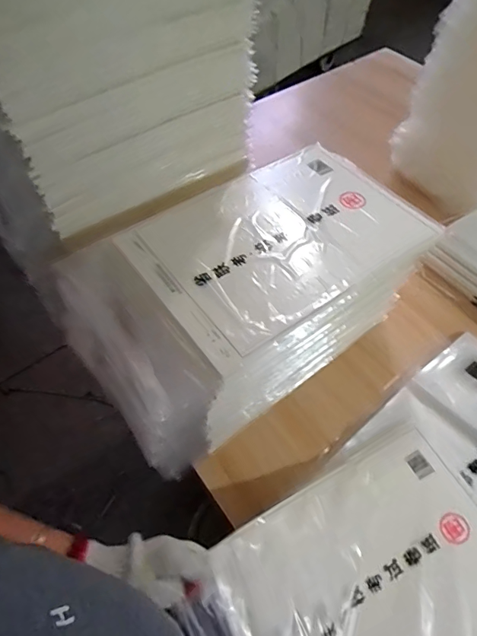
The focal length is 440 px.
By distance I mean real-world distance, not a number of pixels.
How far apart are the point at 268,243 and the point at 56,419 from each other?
1.278 meters

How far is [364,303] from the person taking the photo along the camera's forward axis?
63.0cm

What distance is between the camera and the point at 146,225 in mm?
627

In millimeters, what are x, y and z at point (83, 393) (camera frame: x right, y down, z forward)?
(-570, 278, 1609)

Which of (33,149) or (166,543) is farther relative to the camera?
(33,149)

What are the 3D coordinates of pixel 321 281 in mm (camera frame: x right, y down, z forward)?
(105, -47, 555)

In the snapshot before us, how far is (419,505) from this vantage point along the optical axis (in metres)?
0.598

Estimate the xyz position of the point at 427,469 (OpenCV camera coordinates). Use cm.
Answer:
(27.0, 21.7, 62.8)

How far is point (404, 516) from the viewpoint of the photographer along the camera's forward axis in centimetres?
58.9

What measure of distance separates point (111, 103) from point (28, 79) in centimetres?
12.2

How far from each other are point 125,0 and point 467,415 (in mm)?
763

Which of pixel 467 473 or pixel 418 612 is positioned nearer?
pixel 418 612

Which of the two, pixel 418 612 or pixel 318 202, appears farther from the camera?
pixel 318 202

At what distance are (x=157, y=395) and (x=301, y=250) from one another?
26.6 centimetres

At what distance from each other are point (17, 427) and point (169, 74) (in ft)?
4.405

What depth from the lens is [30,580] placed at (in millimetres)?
253

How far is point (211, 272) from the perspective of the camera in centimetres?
56.9

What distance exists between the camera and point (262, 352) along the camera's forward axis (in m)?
0.512

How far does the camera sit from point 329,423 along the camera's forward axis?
0.696 meters

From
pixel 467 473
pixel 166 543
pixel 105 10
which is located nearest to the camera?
pixel 166 543

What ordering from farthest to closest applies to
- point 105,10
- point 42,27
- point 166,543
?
point 105,10
point 42,27
point 166,543

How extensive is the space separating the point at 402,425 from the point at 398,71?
113.2 centimetres

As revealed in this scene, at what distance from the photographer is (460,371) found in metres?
0.731
